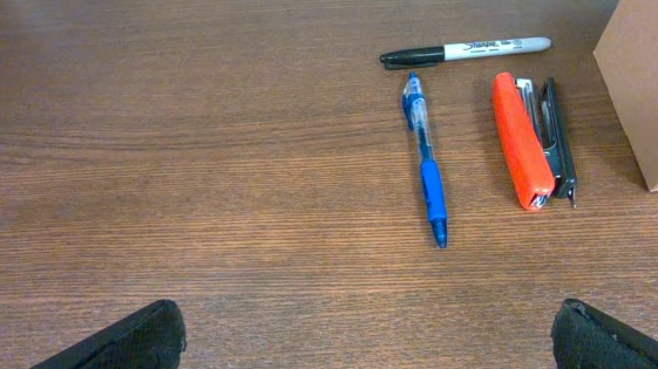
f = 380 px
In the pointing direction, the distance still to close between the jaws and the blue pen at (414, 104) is 0.20 metres.
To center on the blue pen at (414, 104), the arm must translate right.
